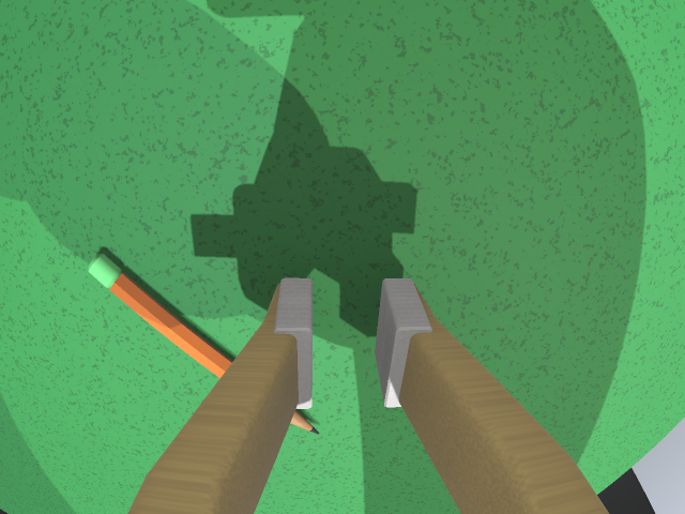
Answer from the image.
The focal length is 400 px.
**Question:** distance camera the pencil at pixel (x=167, y=322)
Report lengths in metres. A rough figure will do.
**Answer:** Looks like 0.11 meters.

**Question:** Distance, the spot at pixel (x=163, y=203) to the pencil at pixel (x=167, y=322), in metres? A rough figure will do.
**Answer:** Best guess: 0.04 meters.

**Question:** How far does the spot at pixel (x=415, y=269) lie from the point of view of this shot, in metres? A rough figure will do.
**Answer:** Close to 0.11 meters.

**Question:** Identify whichever of the spot at pixel (x=122, y=489) and the spot at pixel (x=163, y=203) lies farther from the camera.
**Answer:** The farther one is the spot at pixel (x=122, y=489).

**Question:** What's the camera's distance to the spot at pixel (x=78, y=464), in metres? A rough figure will do.
**Answer:** About 0.16 meters.

**Question:** Has the spot at pixel (x=72, y=69) got more than 0.2 meters of space between it and the camera? (Y/N)
**Answer:** N

